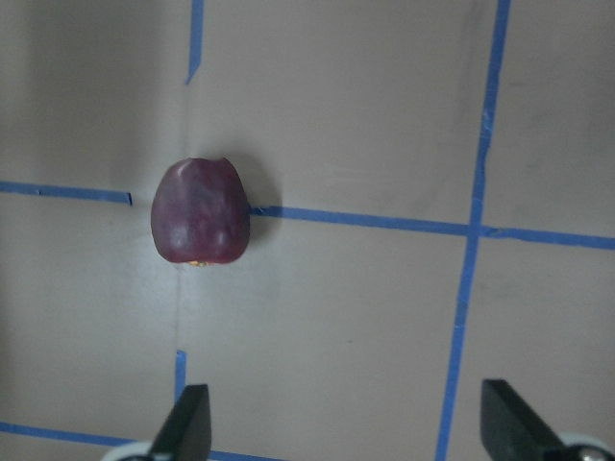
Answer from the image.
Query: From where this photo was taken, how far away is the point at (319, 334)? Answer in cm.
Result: ~40.3 cm
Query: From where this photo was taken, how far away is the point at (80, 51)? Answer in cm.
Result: ~37.6 cm
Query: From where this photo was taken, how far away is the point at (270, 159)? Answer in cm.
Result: ~38.1 cm
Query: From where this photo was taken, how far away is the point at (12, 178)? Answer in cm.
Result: ~40.0 cm
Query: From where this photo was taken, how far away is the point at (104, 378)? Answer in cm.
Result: ~42.6 cm
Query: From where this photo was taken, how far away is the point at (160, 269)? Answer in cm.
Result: ~40.4 cm
